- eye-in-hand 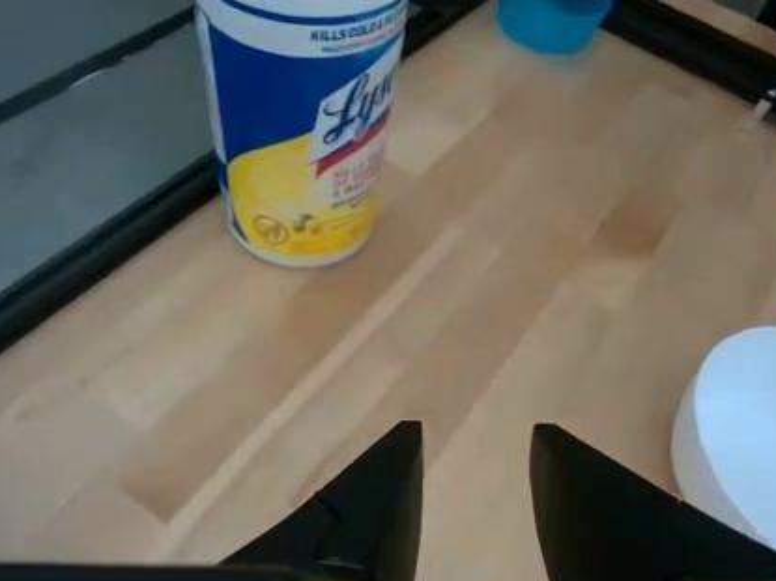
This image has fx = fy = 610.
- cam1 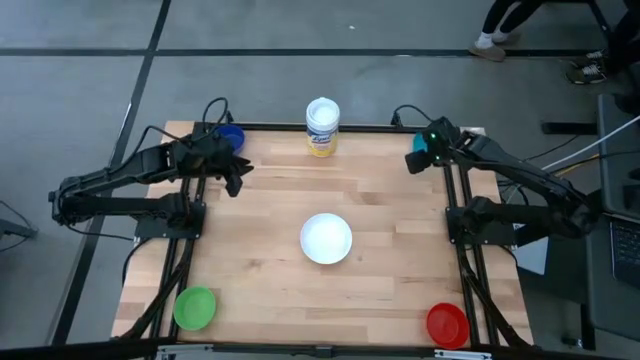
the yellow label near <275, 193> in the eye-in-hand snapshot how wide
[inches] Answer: 3.6 in
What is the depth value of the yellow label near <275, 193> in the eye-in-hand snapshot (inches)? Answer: 14.1 in
